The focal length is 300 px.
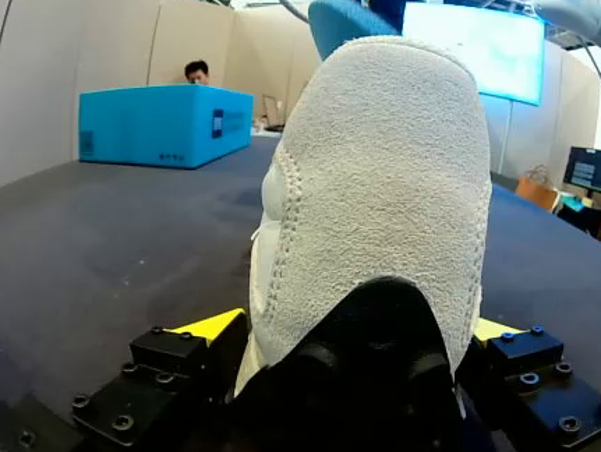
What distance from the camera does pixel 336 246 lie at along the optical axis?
75mm

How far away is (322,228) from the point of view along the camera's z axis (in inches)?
2.99

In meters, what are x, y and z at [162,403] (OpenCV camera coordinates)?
(-0.036, 0.044, 0.058)

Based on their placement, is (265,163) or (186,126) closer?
(186,126)

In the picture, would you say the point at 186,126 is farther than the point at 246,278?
Yes

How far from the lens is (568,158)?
1787 mm

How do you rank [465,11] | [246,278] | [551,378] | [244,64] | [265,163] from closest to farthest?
[551,378]
[246,278]
[265,163]
[465,11]
[244,64]

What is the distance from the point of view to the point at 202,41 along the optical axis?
219.7cm

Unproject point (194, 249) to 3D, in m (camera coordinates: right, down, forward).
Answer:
(-0.083, 0.019, 0.220)

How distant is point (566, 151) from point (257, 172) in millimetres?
2762

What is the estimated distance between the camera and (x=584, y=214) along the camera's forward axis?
58.48 inches

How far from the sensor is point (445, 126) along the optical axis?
7.1cm

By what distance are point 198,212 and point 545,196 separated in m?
1.928

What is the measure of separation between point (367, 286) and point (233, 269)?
0.143 m

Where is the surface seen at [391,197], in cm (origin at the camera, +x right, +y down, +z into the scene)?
(2.3, -0.7, 7.2)

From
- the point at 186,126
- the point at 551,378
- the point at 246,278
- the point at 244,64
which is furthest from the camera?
the point at 244,64

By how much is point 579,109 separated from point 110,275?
3.160 metres

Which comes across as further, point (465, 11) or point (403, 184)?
point (465, 11)

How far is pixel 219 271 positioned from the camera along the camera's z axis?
0.194 meters

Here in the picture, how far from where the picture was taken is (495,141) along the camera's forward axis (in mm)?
1716

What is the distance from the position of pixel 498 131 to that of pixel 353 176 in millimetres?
2212

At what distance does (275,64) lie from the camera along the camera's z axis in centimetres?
230.2

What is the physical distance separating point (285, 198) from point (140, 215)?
24.5 centimetres
